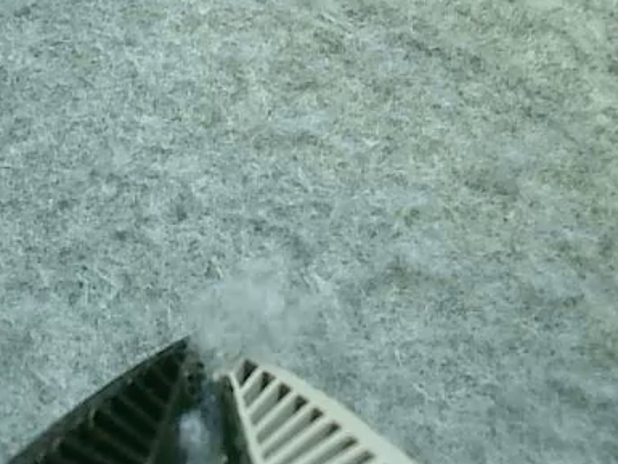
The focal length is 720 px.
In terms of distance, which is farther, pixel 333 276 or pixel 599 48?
pixel 599 48

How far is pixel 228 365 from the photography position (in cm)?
15.5

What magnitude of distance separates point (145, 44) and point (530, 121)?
10.0 centimetres

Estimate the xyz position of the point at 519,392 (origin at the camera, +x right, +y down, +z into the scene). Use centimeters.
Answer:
(4.6, 3.5, 16.3)

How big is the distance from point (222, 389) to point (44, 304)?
5.7 centimetres

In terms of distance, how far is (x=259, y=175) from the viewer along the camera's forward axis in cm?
17.6

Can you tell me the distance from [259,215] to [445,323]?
5.0 cm

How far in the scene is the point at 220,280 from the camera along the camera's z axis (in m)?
0.166

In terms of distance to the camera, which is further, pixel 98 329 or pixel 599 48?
pixel 599 48

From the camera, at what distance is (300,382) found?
121mm

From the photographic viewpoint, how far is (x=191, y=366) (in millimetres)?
129

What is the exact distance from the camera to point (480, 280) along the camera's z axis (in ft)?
0.563

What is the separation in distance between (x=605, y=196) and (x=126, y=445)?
0.132 meters

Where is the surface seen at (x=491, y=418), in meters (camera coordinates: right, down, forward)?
(0.040, 0.041, 0.161)

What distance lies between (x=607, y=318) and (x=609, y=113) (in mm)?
54

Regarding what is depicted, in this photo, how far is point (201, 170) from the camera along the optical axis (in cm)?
17.5

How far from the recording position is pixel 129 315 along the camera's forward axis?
162 millimetres

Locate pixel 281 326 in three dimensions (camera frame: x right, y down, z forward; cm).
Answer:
(-0.6, 2.1, 16.4)

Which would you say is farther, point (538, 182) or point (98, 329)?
point (538, 182)

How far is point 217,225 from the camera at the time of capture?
171 millimetres
